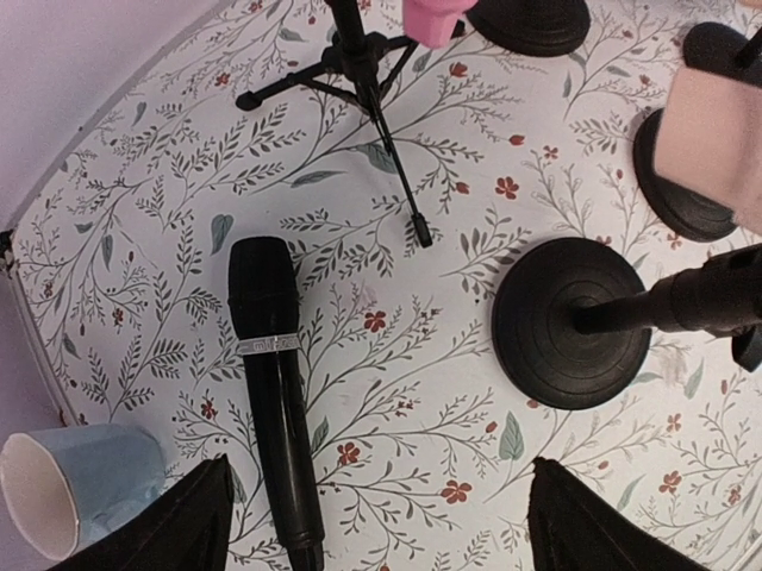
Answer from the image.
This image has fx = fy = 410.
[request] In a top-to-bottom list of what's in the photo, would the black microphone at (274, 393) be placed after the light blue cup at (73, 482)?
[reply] No.
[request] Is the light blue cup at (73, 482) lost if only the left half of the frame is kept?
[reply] No.
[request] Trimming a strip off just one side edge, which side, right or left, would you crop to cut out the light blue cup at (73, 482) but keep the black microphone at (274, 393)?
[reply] Left.
